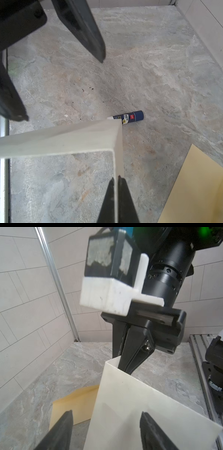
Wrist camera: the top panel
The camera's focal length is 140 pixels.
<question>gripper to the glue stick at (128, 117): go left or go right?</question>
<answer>right</answer>
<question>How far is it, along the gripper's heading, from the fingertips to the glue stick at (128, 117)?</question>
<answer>0.254 m</answer>
